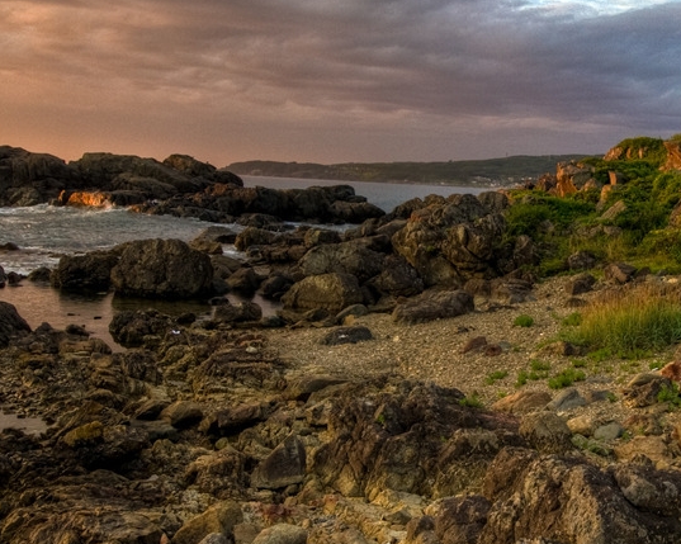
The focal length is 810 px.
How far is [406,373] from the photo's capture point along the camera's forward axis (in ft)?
63.6

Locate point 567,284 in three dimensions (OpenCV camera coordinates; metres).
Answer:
(8.03, 0.52, 28.10)

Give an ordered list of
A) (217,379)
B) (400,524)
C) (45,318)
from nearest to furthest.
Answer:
(400,524)
(217,379)
(45,318)

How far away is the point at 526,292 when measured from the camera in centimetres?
2812

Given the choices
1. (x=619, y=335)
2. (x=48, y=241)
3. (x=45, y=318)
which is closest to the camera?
(x=619, y=335)

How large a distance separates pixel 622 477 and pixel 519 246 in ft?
83.0

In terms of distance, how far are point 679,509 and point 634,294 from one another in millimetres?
13605

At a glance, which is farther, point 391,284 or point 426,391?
point 391,284

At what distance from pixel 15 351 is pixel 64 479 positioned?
13034 mm

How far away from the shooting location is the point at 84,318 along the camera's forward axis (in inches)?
1306

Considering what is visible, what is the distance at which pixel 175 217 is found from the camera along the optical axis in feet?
262

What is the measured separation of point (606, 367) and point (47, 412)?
12.9m

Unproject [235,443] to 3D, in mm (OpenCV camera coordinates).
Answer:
(-2022, 3382, 15638)

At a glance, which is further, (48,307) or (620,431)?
(48,307)

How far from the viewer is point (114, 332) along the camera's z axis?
98.4 ft

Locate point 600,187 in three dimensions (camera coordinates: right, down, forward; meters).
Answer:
(14.40, -4.52, 44.59)

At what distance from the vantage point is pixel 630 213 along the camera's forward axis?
3326cm

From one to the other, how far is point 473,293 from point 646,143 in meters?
31.5

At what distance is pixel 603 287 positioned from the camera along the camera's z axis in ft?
81.5

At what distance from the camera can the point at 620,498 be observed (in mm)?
8071

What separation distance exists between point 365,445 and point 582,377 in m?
5.96

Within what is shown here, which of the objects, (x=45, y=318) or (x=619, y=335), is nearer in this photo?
(x=619, y=335)

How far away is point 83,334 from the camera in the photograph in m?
29.4
